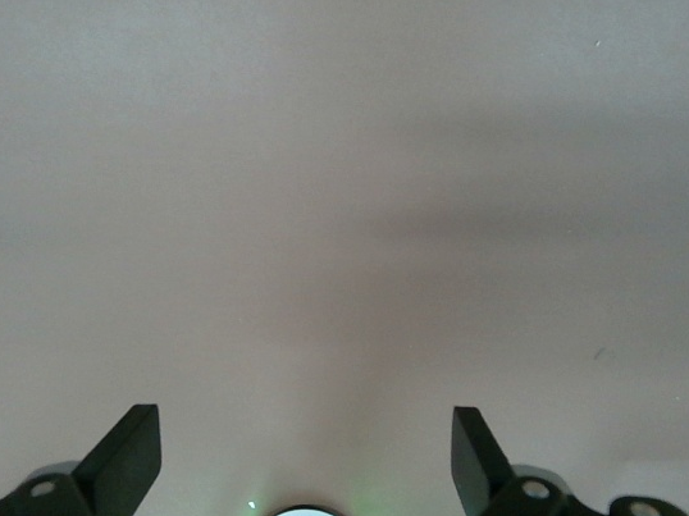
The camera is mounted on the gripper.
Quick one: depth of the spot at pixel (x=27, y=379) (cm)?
63.8 cm.

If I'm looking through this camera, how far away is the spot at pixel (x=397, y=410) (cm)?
67.0 cm.

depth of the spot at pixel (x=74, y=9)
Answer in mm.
493 mm.

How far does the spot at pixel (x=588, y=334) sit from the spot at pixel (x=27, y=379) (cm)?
72.9 cm.

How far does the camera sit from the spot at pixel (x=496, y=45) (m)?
0.517 m.

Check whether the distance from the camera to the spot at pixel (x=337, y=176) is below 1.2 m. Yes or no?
Yes.

